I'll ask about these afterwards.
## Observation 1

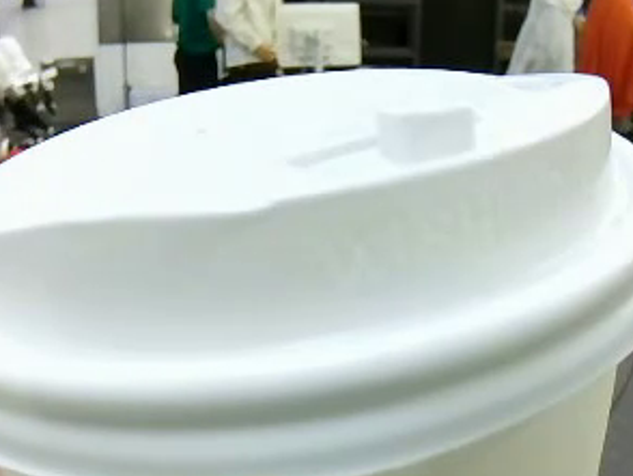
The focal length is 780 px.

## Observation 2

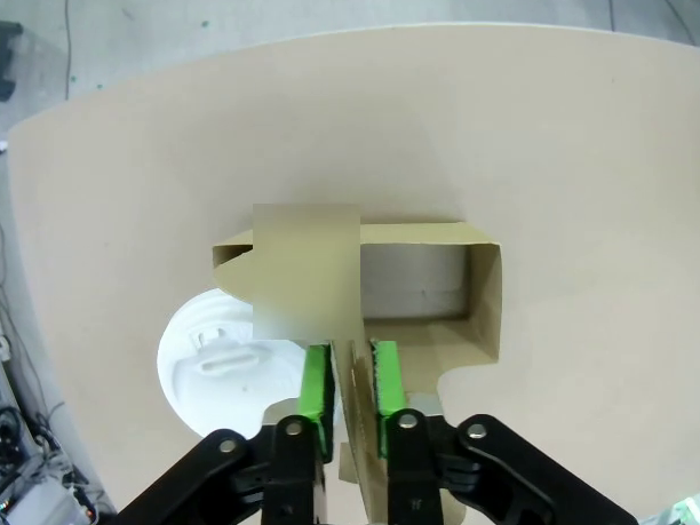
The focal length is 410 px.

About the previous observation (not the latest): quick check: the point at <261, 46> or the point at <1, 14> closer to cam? the point at <261, 46>
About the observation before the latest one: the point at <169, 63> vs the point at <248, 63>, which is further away the point at <169, 63>
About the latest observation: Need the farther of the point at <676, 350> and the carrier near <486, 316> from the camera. the point at <676, 350>
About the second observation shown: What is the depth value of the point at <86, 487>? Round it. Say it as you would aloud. one hundred forty-nine centimetres
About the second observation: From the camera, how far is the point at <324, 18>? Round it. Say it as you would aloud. one hundred four centimetres
